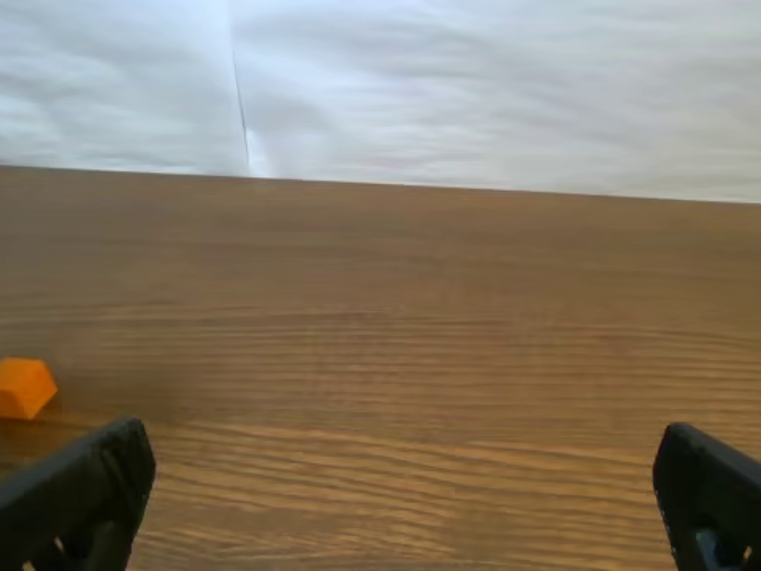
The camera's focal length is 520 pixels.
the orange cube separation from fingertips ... 12in
